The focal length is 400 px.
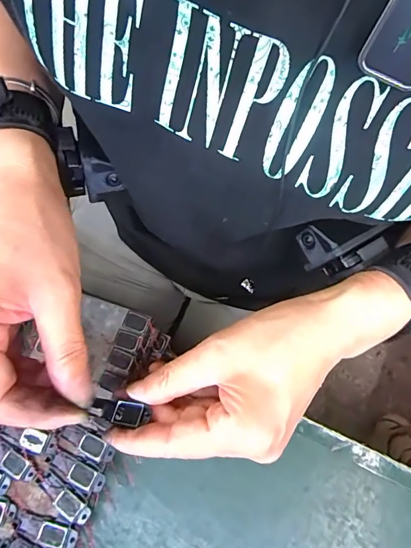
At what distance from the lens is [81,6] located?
0.18m

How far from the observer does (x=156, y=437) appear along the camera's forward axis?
8.18 inches

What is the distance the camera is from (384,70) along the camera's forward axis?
15.0 centimetres

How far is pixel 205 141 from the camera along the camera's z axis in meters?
0.21

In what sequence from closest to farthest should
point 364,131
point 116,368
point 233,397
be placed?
point 364,131 → point 233,397 → point 116,368

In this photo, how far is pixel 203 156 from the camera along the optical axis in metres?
0.22

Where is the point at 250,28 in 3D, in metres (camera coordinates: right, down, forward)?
(0.018, -0.100, 0.162)

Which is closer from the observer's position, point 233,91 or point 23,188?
point 233,91

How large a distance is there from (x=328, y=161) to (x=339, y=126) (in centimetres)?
1.7

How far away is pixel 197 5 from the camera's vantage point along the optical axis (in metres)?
0.16

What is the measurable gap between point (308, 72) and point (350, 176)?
0.167 feet

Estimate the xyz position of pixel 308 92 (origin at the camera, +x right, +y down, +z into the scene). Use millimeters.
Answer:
(45, -79, 175)

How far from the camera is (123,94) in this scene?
0.20 metres

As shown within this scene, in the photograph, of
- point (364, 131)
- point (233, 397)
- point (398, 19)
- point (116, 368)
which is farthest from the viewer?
point (116, 368)

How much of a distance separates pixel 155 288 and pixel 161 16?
0.30m

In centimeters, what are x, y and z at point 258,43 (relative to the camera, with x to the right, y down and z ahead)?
(2.2, -9.6, 16.6)

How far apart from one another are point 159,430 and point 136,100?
17.1 centimetres

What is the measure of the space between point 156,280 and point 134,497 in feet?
0.73

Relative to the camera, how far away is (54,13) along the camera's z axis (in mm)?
181

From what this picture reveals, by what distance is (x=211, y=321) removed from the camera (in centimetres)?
45.0

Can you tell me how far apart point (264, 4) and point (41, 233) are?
0.470 ft

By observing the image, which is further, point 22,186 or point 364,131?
point 22,186

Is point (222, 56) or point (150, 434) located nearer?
point (222, 56)
